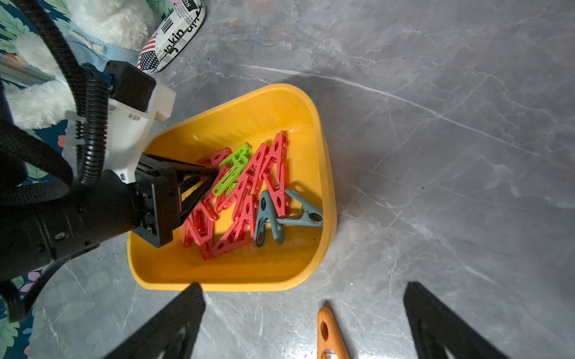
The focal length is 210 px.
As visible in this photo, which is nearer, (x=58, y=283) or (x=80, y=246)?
(x=80, y=246)

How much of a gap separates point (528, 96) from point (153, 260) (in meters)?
0.39

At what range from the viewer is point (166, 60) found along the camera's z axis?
38.3cm

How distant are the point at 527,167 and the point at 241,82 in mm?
319

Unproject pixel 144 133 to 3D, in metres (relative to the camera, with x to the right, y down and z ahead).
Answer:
(-0.116, -0.035, 0.173)

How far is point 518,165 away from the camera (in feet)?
0.50

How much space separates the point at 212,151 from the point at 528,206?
1.056 feet

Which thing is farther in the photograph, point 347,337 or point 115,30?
point 115,30

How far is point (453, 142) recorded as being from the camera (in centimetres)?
17.4

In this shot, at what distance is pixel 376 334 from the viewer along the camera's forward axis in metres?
0.18

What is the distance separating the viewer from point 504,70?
165 millimetres

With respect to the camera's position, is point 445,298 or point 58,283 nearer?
point 445,298

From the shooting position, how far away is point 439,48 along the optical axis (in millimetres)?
190

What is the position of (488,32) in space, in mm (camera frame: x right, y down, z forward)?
(181, -124, 174)

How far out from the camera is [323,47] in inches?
9.82

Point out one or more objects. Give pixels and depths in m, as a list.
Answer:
- orange clothespin (330, 341): 0.180 m

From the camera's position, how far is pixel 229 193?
0.27 meters

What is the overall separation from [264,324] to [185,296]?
167 mm
